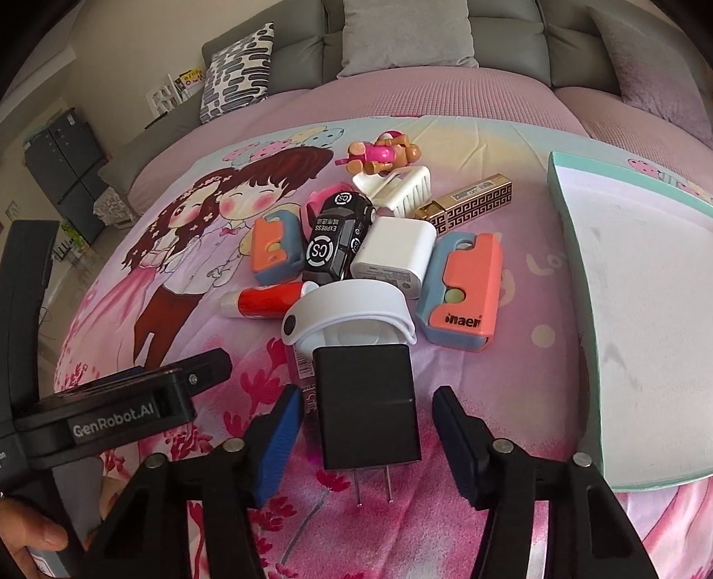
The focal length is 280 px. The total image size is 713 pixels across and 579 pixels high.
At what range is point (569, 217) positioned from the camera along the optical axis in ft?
0.42

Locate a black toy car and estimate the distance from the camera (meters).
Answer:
(335,237), 0.166 meters

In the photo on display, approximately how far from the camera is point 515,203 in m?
0.19

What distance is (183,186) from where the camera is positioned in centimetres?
40.7

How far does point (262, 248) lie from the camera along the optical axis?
0.665 feet

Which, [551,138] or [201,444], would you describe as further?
[551,138]

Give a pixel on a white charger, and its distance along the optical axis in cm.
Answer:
(394,255), 15.6 cm

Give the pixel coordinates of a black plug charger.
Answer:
[366, 405]

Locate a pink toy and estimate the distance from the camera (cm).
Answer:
[382,155], 20.6 cm

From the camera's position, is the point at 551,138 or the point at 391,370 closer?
the point at 391,370

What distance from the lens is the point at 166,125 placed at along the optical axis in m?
1.02

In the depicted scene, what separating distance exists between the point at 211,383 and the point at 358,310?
0.277 feet

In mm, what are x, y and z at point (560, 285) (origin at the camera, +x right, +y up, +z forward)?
(124, 6, 141)

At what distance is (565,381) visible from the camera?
0.11m

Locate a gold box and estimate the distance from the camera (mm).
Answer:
[471, 200], 181 mm

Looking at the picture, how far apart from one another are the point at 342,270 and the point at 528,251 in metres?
0.12

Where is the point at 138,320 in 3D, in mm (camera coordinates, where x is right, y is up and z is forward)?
(-221, -25, 225)

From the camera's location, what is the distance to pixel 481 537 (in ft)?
0.25

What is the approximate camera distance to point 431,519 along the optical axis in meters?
0.09

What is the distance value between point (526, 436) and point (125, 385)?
0.17m

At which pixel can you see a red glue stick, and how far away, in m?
(268, 301), 0.165 m

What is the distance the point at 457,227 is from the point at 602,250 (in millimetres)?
111

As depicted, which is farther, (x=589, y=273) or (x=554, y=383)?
(x=589, y=273)
